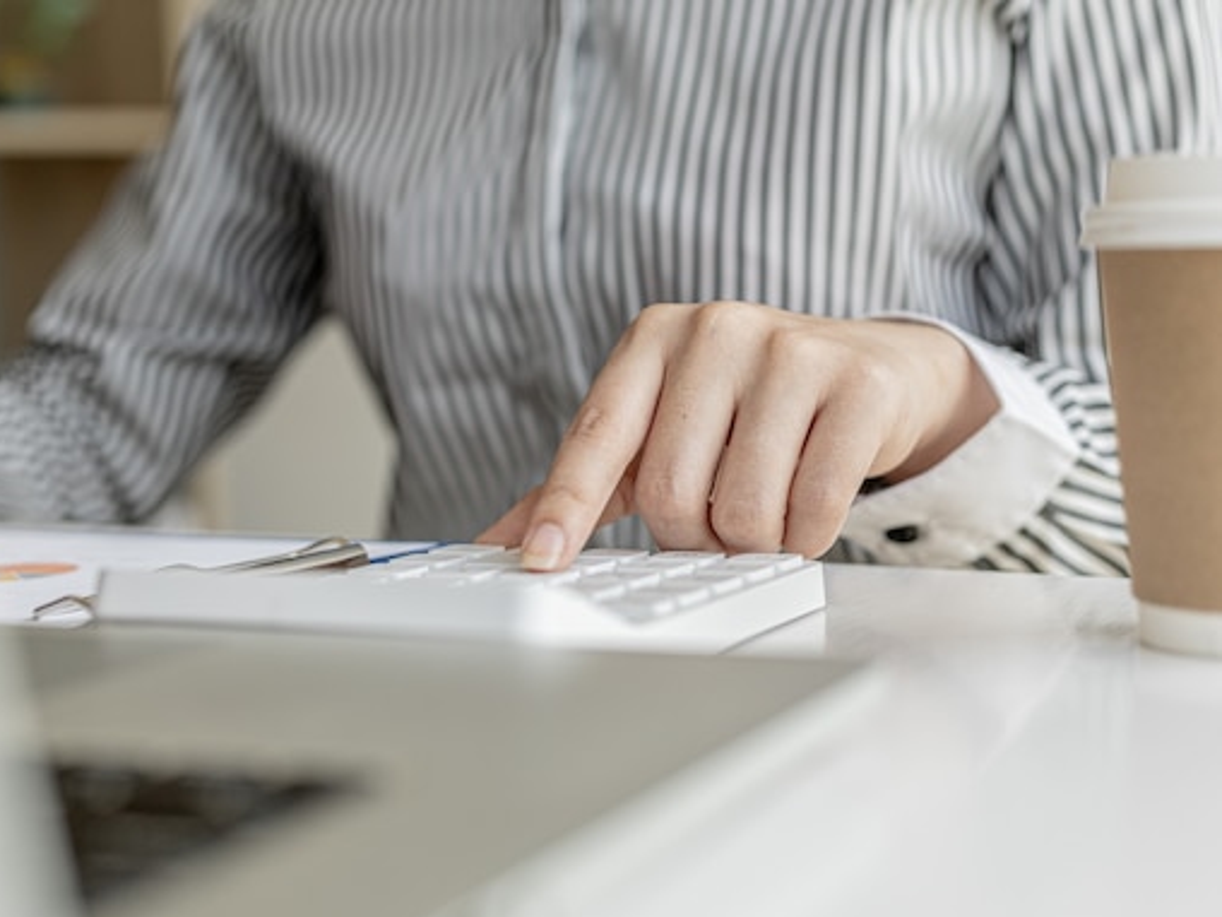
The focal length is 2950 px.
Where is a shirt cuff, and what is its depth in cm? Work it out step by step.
Location: (973, 475)
Edges: (891, 564), (1042, 388)
Span in pixels = √((1042 - 891)² + (564 - 388)²) = 232 px
True span ≈ 6.5 cm
Depth = focal length × true span / span in pixels = 2950 × 6.5 / 232 = 82.7 cm
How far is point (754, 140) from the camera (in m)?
1.011
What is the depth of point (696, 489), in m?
0.723
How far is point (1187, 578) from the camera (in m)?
0.629
